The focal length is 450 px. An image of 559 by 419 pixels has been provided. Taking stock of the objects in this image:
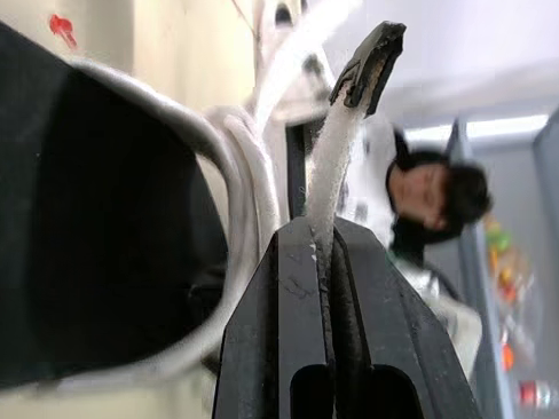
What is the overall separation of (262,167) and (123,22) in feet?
0.466

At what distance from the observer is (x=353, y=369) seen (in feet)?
0.206

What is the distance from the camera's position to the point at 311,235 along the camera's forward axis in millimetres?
82

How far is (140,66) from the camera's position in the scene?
228 millimetres

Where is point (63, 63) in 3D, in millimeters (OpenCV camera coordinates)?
(-67, -46, 139)

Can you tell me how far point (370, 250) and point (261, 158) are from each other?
0.056 meters

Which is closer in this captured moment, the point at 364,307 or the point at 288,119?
the point at 364,307

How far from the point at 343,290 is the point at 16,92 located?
0.338 feet

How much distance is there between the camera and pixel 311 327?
0.063 metres

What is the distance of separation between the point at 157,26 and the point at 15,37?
13.8 centimetres

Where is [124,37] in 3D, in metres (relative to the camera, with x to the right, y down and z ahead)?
(-0.075, -0.084, 0.217)

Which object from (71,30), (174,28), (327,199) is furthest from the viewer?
(174,28)

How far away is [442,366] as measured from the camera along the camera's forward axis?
0.202ft

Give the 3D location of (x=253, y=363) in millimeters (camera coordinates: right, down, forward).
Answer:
(-3, 21, 61)

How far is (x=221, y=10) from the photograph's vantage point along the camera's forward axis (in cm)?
35.2

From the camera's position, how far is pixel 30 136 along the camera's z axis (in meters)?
0.122

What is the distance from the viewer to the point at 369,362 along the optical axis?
0.060 meters

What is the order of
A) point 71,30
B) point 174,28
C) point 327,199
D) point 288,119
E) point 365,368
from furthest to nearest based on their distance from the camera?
point 288,119
point 174,28
point 71,30
point 327,199
point 365,368

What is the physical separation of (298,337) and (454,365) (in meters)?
0.022

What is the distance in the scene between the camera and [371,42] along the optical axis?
74 mm

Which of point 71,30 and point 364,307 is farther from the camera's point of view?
point 71,30
